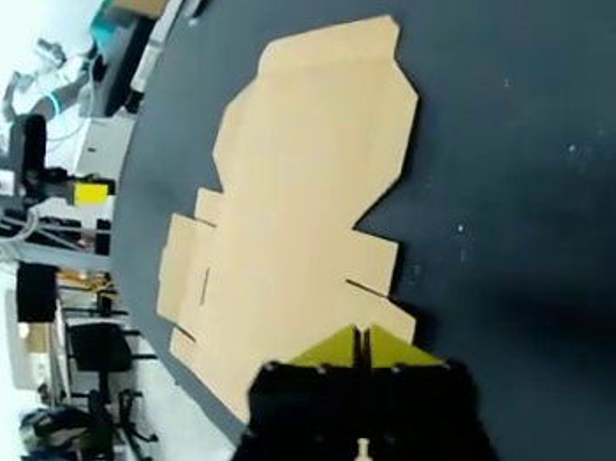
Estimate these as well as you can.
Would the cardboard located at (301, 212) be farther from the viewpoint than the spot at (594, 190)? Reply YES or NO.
YES
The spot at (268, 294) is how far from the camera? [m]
Approximately 0.333 metres
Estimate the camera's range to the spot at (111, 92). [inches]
Approximately 45.1 inches
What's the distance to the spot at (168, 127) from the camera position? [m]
Approximately 0.583 metres
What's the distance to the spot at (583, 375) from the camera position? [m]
Approximately 0.147 metres
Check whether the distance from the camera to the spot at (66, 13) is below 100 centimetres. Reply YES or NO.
NO
